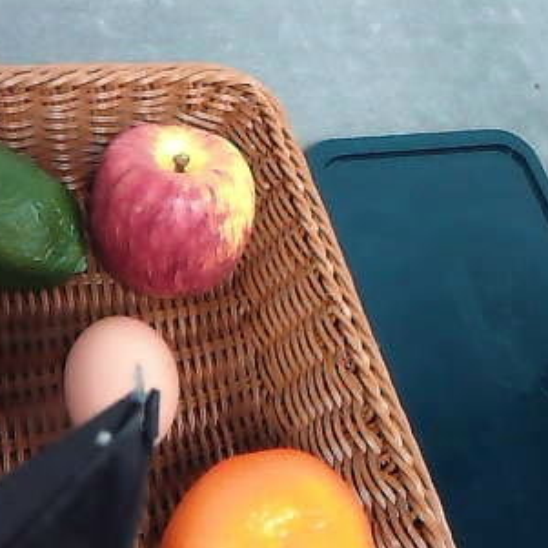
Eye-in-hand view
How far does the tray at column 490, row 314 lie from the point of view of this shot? I'd say 46.1 centimeters.
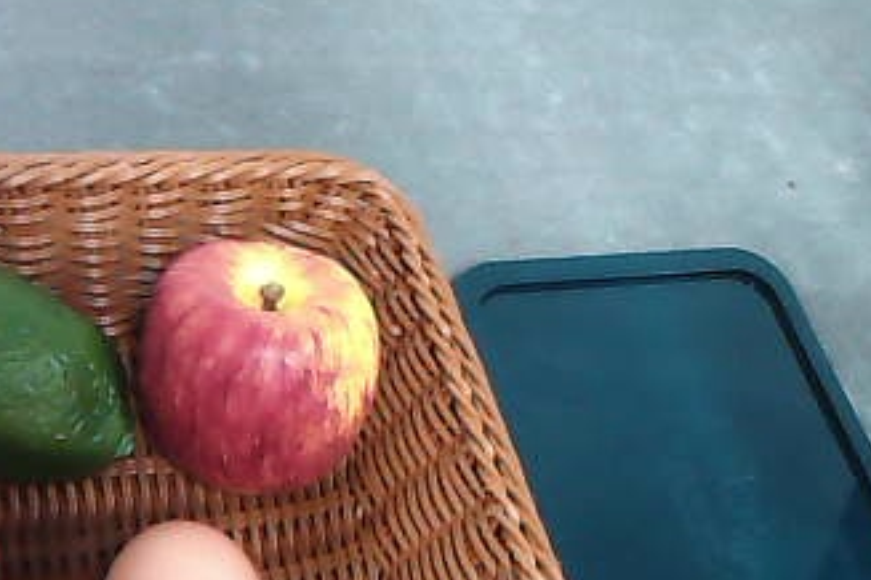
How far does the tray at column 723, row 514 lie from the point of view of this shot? I'd say 46.1 centimeters.
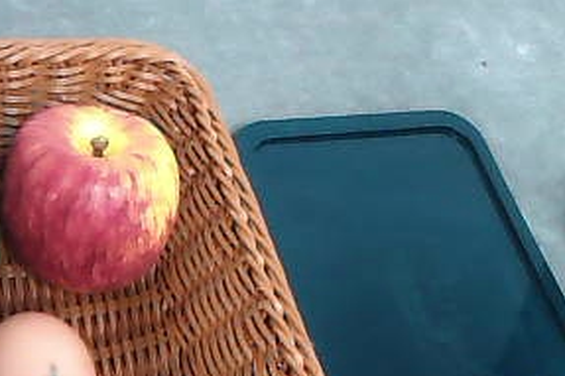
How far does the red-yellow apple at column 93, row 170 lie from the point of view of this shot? I'd say 34.0 centimeters.
